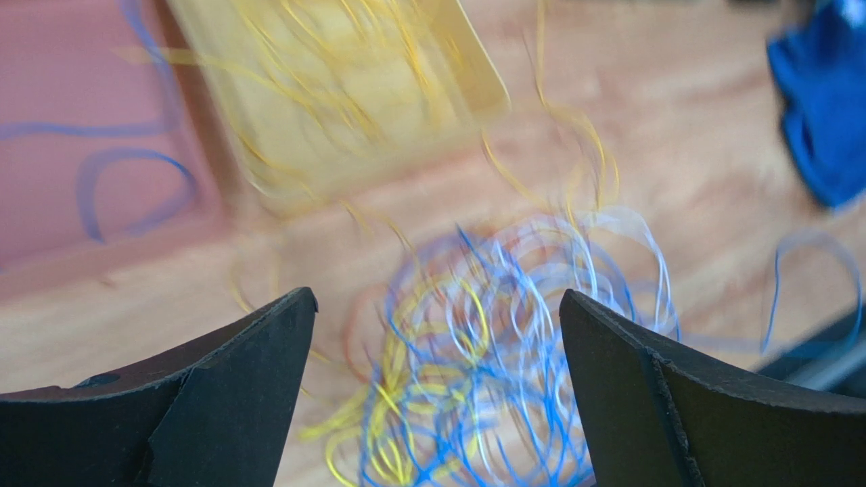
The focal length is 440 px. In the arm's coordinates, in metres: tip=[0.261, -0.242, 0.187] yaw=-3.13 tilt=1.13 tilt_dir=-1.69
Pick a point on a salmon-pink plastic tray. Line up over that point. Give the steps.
Salmon-pink plastic tray: pixel (109, 195)
Where the gripper would land: (373, 330)
Gap right in the picture: about -0.174 m
Gap up in the picture: about 0.080 m
Picture right, in the arm's axes = (cos(yaw), sin(yaw)) = (cos(-3.13), sin(-3.13)) = (-1.000, -0.012)
Picture up, in the arm's axes = (-sin(yaw), cos(yaw)) = (0.012, -1.000)
Move = gap right * picture right + gap up * picture up = -0.174 * (-1.000, -0.012) + 0.080 * (0.012, -1.000) = (0.175, -0.078) m
New position = tip + move = (0.261, -0.242) + (0.175, -0.078) = (0.436, -0.320) m
Distance to move = sqrt(0.175^2 + (-0.078)^2) = 0.192 m
Lined up before the move (within 0.02 m)? 0.192 >= 0.02, so no
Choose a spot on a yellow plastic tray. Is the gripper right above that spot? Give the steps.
Yellow plastic tray: pixel (329, 161)
Where the gripper would land: (373, 330)
Gap right in the picture: about -0.039 m
Gap up in the picture: about 0.120 m
Picture right, in the arm's axes = (cos(yaw), sin(yaw)) = (cos(-3.13), sin(-3.13)) = (-1.000, -0.012)
Picture up, in the arm's axes = (-sin(yaw), cos(yaw)) = (0.012, -1.000)
Move = gap right * picture right + gap up * picture up = -0.039 * (-1.000, -0.012) + 0.120 * (0.012, -1.000) = (0.040, -0.120) m
New position = tip + move = (0.261, -0.242) + (0.040, -0.120) = (0.301, -0.362) m
Distance to move = sqrt(0.040^2 + (-0.120)^2) = 0.126 m
Lined up (within 0.02 m)? 0.126 >= 0.02, so no
